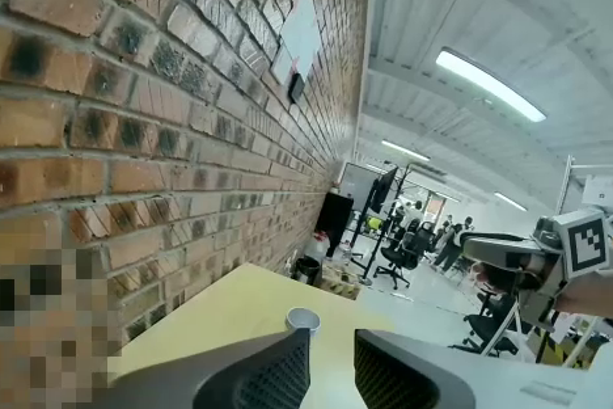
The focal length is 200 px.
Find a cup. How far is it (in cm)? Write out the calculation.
Pixel: (303, 323)
Edges: (287, 315), (320, 326)
Apparent span = sqrt((320 - 287)^2 + (326 - 315)^2) = 35 px
Real span ≈ 7.8 cm
Distance from the camera = focal length * real span / apparent span = 200 * 7.8 / 35 = 44.6 cm
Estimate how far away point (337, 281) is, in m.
1.892
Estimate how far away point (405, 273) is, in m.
3.790
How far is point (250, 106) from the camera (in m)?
0.437
